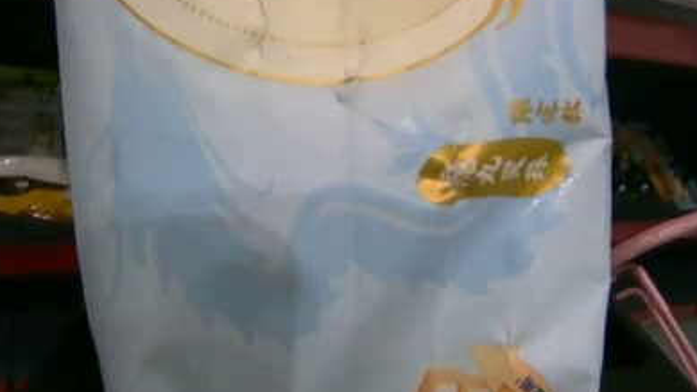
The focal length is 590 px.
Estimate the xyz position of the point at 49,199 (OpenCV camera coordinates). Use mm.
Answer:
(-363, 5, 668)

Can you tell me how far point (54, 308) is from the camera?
99.5 cm

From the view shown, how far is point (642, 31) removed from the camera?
59.9cm

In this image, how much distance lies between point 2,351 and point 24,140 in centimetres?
47.3

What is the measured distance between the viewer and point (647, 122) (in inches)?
50.32

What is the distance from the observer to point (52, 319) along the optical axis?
3.225 feet

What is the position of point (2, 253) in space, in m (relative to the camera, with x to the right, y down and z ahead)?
(-0.411, 0.069, 0.647)

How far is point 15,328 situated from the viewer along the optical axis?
955 mm

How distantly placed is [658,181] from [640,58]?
0.648 metres

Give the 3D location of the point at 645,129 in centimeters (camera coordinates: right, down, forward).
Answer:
(59.7, -13.2, 126.1)

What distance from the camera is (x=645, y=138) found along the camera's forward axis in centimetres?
123.8

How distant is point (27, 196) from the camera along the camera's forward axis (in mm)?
659

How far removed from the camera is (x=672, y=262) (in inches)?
63.70

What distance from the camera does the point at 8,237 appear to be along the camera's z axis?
642 mm
